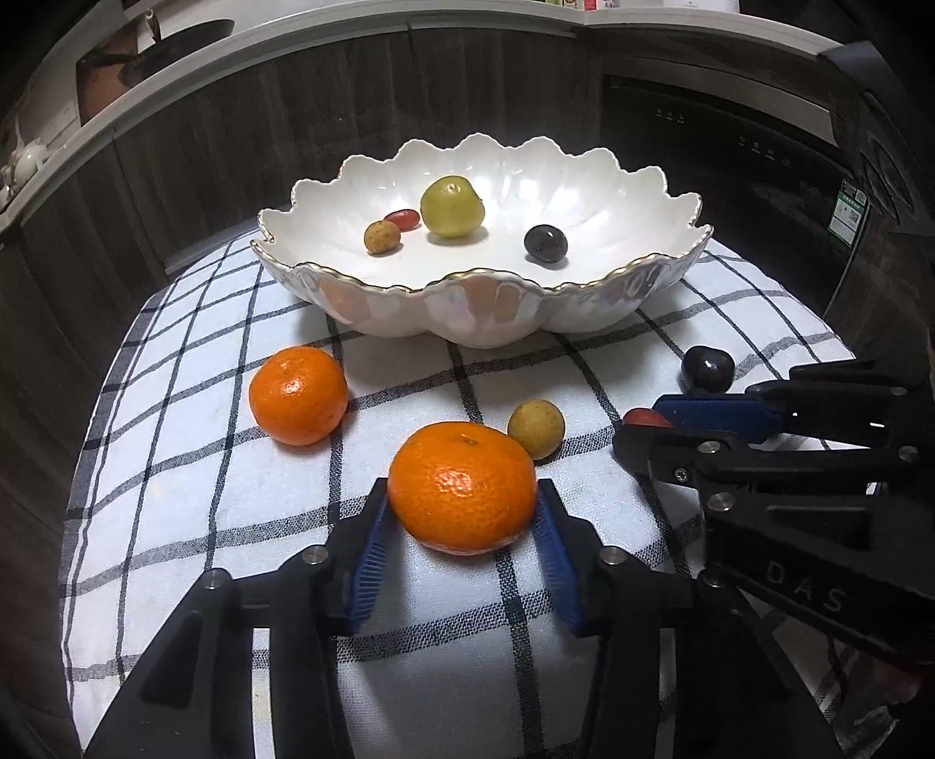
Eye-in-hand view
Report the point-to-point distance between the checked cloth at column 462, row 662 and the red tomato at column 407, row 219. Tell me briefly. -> Somewhere around 29.1 cm.
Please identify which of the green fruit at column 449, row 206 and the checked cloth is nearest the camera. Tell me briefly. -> The checked cloth.
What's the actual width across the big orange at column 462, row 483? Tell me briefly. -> Somewhere near 4.4 cm.
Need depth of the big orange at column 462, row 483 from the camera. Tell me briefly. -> 9.4 cm.
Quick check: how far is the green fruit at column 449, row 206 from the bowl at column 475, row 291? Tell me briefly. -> About 15.4 cm.
